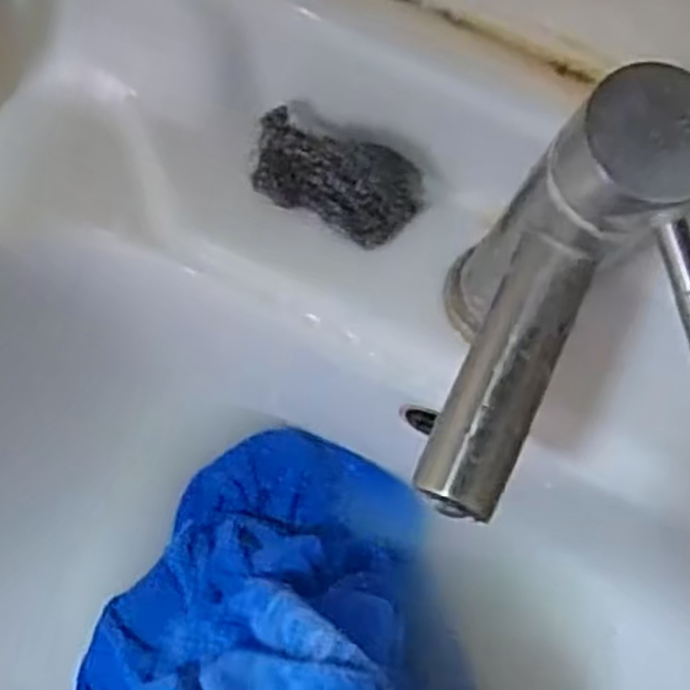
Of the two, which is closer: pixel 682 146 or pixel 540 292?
pixel 682 146

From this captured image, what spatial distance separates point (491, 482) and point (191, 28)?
25.6 centimetres

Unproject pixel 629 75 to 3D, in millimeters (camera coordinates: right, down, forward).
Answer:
(84, -80, 270)

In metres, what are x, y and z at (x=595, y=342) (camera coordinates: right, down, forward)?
(0.116, -0.001, 0.425)

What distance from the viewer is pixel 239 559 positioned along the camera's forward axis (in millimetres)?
460

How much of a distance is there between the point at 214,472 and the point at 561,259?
10.11 inches

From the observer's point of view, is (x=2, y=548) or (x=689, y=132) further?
(x=2, y=548)

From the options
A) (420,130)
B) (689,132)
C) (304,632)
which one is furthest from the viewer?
(420,130)

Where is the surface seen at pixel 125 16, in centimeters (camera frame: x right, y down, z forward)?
(-10.4, -15.5, 41.5)

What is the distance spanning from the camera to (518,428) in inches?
12.08

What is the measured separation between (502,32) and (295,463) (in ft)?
0.833

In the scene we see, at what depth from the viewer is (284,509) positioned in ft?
1.646

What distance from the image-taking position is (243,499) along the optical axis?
0.498m

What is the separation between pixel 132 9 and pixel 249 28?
0.185ft

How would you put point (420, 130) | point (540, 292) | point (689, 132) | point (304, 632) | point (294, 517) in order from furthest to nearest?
point (294, 517) → point (420, 130) → point (304, 632) → point (540, 292) → point (689, 132)

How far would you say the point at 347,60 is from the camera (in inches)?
16.43

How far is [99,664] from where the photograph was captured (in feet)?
1.510

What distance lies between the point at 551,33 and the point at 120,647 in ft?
1.169

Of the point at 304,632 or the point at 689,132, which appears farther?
the point at 304,632

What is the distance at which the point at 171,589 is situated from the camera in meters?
0.470

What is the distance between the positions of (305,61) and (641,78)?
7.50 inches

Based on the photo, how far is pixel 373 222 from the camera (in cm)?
42.3

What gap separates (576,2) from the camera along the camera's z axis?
34.2cm
